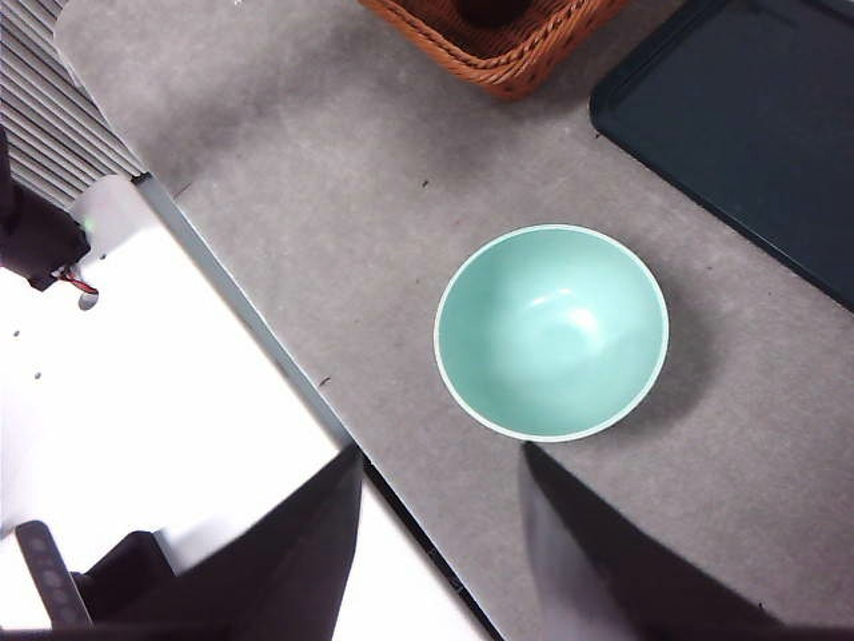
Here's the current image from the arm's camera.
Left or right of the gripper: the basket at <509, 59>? right
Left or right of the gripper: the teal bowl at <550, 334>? right
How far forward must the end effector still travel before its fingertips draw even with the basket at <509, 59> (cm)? About 30.0 centimetres along the axis.
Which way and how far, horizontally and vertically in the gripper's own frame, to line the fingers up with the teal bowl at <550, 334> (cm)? It's 6.9 centimetres right and 7.0 centimetres down in the gripper's frame.
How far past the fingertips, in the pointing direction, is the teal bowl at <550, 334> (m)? About 0.234 metres.
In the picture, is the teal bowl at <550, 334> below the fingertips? No.
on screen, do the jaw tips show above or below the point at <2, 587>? In the shot, the jaw tips are above the point at <2, 587>.
